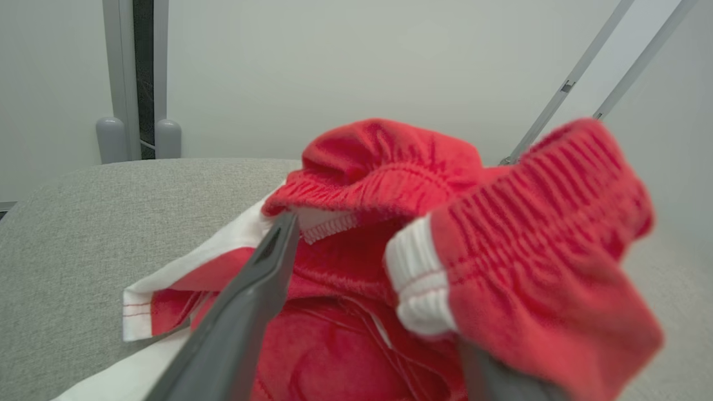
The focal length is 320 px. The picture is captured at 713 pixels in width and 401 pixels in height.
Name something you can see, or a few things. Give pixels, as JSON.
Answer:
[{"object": "red gathered waistband", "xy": [532, 236]}]

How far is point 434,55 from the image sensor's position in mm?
666

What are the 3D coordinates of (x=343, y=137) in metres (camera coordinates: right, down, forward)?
(-0.005, -0.022, 0.112)

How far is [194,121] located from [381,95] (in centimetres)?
37.4

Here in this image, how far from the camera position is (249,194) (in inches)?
11.02

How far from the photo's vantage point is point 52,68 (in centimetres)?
41.0

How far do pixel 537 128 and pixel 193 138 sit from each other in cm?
102.0

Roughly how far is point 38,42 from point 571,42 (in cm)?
108.8

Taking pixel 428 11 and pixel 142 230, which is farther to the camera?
pixel 428 11

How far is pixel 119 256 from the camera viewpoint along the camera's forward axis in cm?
19.8

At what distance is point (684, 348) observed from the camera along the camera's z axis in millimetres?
294

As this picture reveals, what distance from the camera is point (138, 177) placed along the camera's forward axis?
0.268 meters

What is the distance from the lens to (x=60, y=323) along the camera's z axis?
0.526 feet

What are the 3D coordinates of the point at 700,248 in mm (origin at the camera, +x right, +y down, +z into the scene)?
(692, 96, 583)

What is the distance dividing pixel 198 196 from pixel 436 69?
0.603 m

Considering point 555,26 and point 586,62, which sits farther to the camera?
point 586,62

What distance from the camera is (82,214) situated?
22.1 centimetres

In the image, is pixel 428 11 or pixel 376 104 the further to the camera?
pixel 376 104
